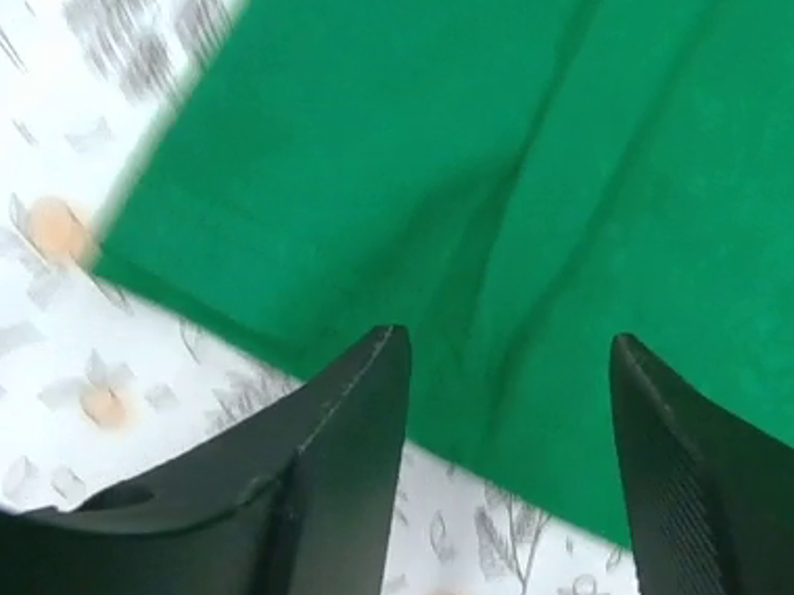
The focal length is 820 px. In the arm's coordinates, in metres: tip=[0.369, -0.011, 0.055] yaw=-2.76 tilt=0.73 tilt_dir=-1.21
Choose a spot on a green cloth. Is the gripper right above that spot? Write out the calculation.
Green cloth: at (769, 59)
Spot straight below the gripper: (501, 301)
Offset right in the picture ≈ 0.060 m
Offset up in the picture ≈ 0.056 m
Picture right, in the arm's axes = (cos(yaw), sin(yaw)) = (cos(-2.76), sin(-2.76)) = (-0.928, -0.372)
Picture up, in the arm's axes = (-sin(yaw), cos(yaw)) = (0.372, -0.928)
Move = offset right * picture right + offset up * picture up = 0.060 * (-0.928, -0.372) + 0.056 * (0.372, -0.928) = (-0.035, -0.074) m
Goal = tip + move = (0.369, -0.011) + (-0.035, -0.074) = (0.334, -0.085) m
Distance to move = sqrt((-0.035)^2 + (-0.074)^2) = 0.082 m
Lined up (within 0.02 m)? 0.082 >= 0.02, so no
